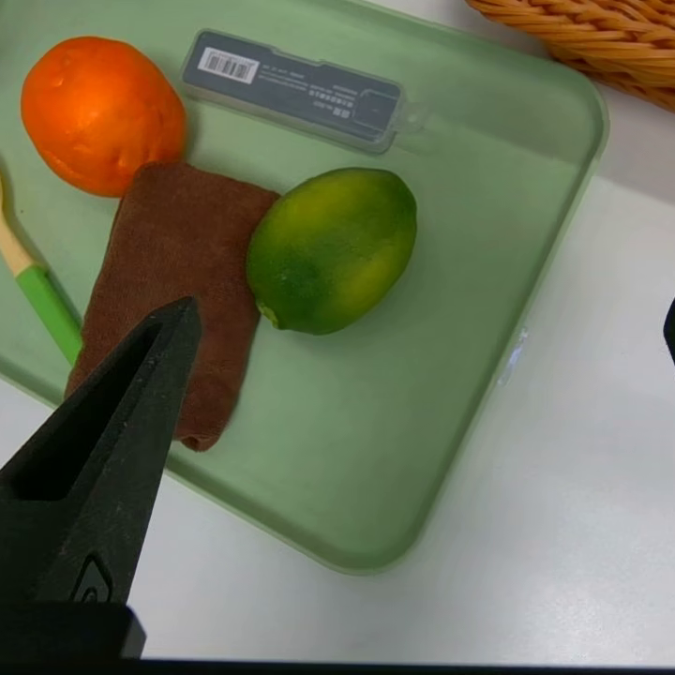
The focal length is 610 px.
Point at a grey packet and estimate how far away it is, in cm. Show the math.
Pixel: (293, 91)
Edges: (282, 123), (302, 57)
Size in the image = sqrt((302 - 282)**2 + (123 - 57)**2) = 69 px
Physical size ~ 3.7 cm
Depth = focal length * physical size / size in the image = 610 * 3.7 / 69 = 32.7 cm
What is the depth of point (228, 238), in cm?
28.2
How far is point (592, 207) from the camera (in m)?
0.303
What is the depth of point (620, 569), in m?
0.272
